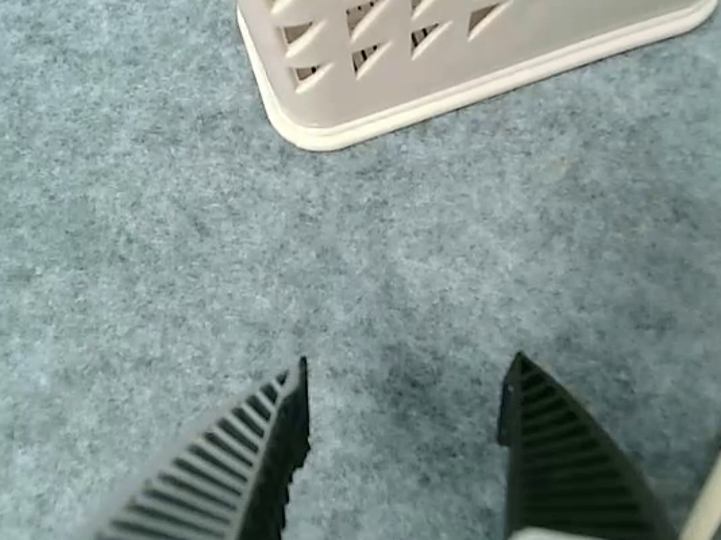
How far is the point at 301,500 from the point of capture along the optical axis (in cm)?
15.3

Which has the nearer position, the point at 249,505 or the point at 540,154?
the point at 249,505

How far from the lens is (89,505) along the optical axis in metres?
0.155

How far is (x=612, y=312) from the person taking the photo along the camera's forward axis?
0.523 ft

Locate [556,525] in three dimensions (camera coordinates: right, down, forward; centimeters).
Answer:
(2.6, 3.4, 8.2)

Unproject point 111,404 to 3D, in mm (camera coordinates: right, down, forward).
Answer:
(-66, 35, 160)

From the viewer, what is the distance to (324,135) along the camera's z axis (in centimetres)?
17.9

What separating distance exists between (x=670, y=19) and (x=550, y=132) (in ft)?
0.171

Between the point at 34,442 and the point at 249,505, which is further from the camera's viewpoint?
the point at 34,442

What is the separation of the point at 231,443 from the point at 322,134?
10.6 cm

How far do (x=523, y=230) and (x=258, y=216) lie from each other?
0.073 meters

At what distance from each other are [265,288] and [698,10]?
0.146 m

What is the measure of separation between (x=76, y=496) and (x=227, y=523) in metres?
0.094

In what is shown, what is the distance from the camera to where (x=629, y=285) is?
6.32 inches

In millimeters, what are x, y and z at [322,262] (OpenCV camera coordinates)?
(-10, -2, 165)

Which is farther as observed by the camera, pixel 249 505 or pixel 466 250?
pixel 466 250

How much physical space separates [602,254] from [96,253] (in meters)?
0.138

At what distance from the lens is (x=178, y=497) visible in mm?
88

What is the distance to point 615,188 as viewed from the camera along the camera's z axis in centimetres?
16.6

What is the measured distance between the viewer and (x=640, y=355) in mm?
157

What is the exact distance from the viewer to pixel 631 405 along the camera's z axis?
0.510 ft
